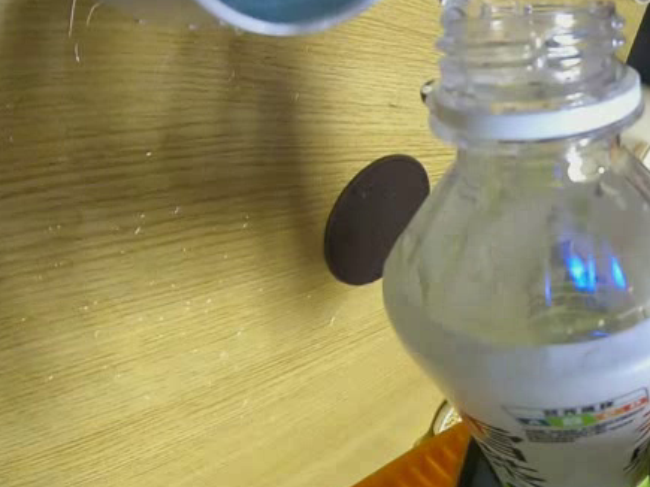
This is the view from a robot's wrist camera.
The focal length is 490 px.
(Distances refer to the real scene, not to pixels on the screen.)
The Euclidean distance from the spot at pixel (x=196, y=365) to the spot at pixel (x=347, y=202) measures 6.2 inches.
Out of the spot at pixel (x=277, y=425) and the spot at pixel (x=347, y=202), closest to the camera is the spot at pixel (x=347, y=202).
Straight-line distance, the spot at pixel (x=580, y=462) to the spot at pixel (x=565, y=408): 1.2 inches.
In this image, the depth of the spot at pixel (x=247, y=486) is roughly 15.3 inches.
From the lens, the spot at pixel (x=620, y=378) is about 2.4 inches away.
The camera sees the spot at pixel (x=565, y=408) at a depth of 2.7 inches.
